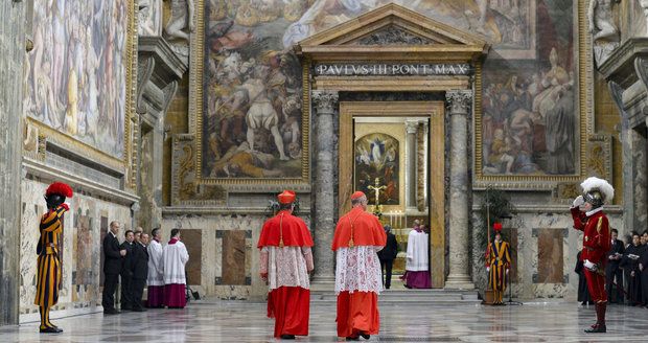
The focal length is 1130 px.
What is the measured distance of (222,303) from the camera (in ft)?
84.0

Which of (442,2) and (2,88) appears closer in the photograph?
(2,88)

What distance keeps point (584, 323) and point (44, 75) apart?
8758 millimetres

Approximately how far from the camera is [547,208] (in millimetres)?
26672

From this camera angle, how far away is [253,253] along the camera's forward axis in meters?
26.8

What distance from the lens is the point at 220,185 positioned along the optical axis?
2719cm

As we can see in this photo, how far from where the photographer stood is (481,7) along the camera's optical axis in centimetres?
2750

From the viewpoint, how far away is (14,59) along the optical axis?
15.2 metres

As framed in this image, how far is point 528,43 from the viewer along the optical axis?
89.6 feet

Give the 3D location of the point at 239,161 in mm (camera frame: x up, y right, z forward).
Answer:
(239, -2027, 27328)

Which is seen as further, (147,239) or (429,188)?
(429,188)

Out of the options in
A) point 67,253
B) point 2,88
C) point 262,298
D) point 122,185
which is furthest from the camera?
point 262,298

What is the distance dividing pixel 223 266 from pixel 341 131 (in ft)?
14.0

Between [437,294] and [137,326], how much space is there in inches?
466

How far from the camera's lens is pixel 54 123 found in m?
17.2

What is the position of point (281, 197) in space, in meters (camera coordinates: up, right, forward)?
(-0.31, -0.51, 13.63)

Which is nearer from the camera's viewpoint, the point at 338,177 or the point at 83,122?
the point at 83,122

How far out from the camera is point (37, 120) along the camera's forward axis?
1630 centimetres

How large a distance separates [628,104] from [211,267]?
10.4 m

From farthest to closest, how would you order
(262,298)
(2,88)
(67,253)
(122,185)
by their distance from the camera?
1. (262,298)
2. (122,185)
3. (67,253)
4. (2,88)

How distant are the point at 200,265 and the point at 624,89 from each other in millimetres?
10741

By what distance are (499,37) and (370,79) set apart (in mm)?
3294

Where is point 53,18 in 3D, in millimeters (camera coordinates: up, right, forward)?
(2316, -4087, 17156)
